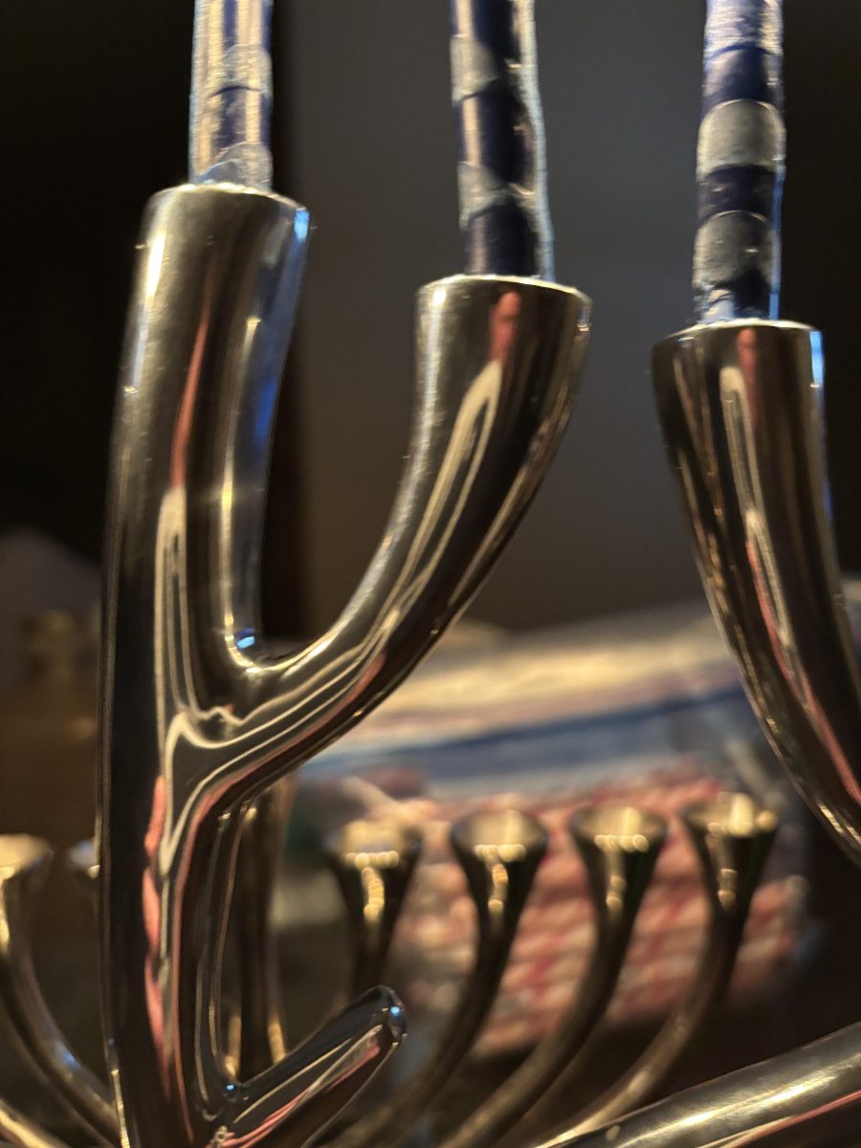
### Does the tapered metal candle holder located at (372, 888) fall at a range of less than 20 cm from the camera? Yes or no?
No

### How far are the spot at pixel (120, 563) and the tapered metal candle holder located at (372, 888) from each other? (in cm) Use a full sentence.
The segment joining the spot at pixel (120, 563) and the tapered metal candle holder located at (372, 888) has a length of 13.5 cm.

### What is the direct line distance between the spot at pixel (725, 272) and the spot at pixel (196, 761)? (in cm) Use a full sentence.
A string stretched from the spot at pixel (725, 272) to the spot at pixel (196, 761) would measure 9.5 cm.

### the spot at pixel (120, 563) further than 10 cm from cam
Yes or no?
Yes

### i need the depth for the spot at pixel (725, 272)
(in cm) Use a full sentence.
Measured from the camera, the spot at pixel (725, 272) is 21.8 cm away.

